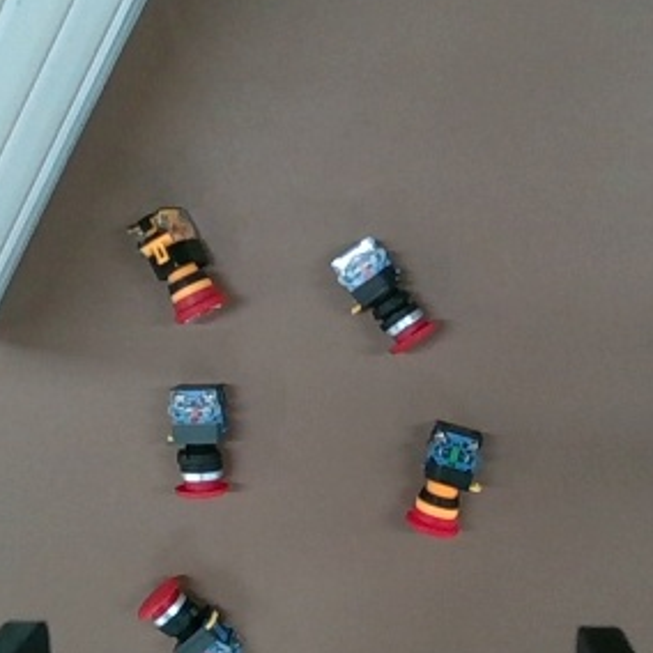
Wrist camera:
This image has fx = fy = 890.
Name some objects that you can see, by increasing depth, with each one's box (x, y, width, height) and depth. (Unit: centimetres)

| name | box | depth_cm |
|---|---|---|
| small toy figure | [331, 237, 106, 117] | 59.9 |
| small toy figure | [129, 207, 99, 117] | 60.3 |
| small toy figure | [407, 421, 76, 117] | 61.1 |
| small toy figure | [168, 384, 62, 115] | 61.7 |

